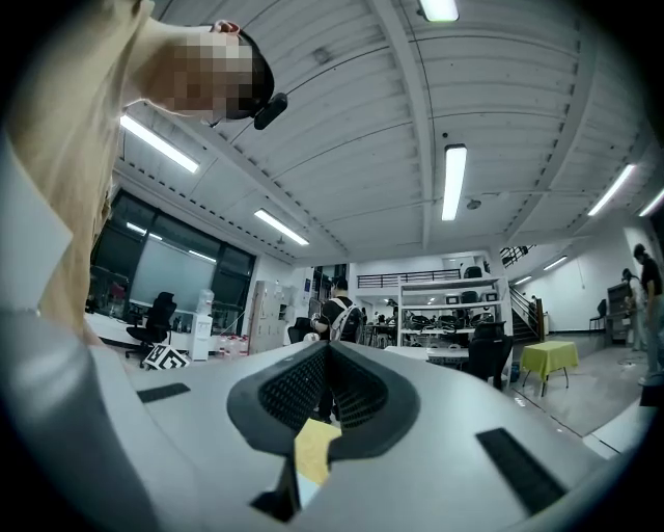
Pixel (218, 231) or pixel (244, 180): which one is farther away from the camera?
Pixel (218, 231)
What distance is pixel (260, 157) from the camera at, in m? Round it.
1.6 m
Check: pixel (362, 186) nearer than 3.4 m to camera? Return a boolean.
True
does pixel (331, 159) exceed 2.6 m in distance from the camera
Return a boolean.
False
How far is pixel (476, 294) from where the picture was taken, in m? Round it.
2.2 m
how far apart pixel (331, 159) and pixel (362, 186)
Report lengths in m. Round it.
0.6 m
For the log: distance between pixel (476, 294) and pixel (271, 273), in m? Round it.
4.8 m
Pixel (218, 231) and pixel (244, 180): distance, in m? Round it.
1.7 m
